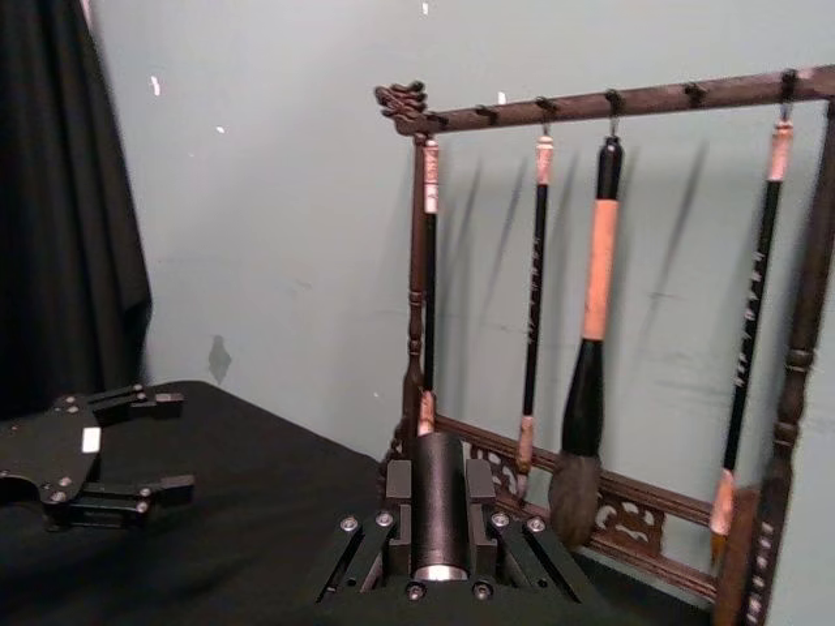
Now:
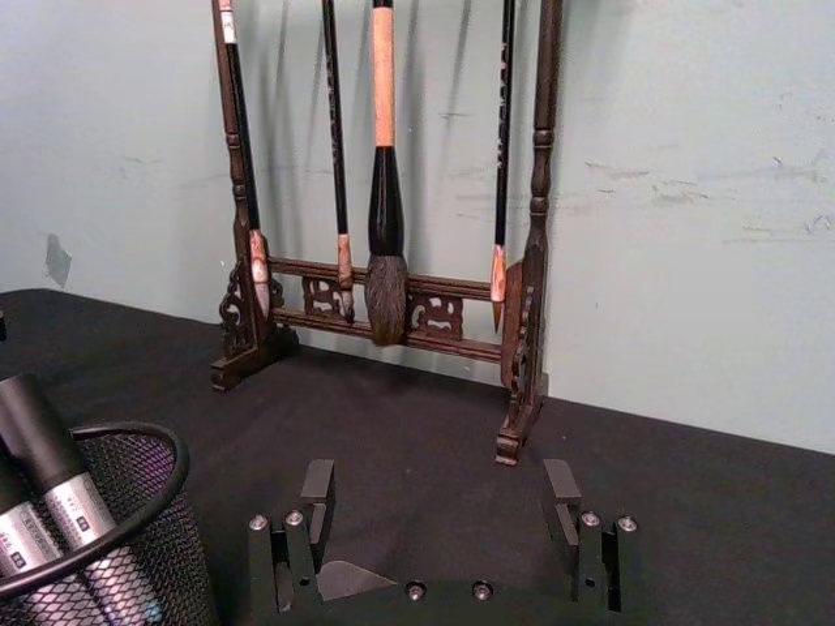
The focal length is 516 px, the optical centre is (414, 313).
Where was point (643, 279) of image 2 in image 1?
out of view
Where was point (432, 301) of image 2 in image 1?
[625, 506]
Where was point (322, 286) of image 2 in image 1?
[492, 458]
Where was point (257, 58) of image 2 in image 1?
[444, 211]
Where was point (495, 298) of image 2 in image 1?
[716, 528]
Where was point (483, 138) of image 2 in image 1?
[696, 325]
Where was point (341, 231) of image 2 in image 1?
[525, 412]
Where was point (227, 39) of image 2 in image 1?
[428, 209]
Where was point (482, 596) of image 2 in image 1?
on the gripper
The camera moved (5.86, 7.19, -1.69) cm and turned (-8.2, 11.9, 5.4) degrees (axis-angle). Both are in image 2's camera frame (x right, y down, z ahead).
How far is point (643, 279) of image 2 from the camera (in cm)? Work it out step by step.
In image 1: out of view, so can't triangulate
Depth by eye: about 35.0 cm
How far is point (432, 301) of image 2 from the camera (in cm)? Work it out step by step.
In image 1: (625, 506)
Lens distortion: small
Without the rotation = (625, 506) rotated by (8.2, -11.9, -5.4) degrees = (515, 403)
Disparity in y = 403 - 301 = 102 px
Pixels from centre = 403 - 313 = 90 px
Depth = (focal length * move down - pixels from centre * move ahead) / disparity = (516 * 7.19 - 90 * (-1.69)) / 102 = (3710.04 - (-152.1)) / 102 = 3862.14 / 102 = 37.9 cm
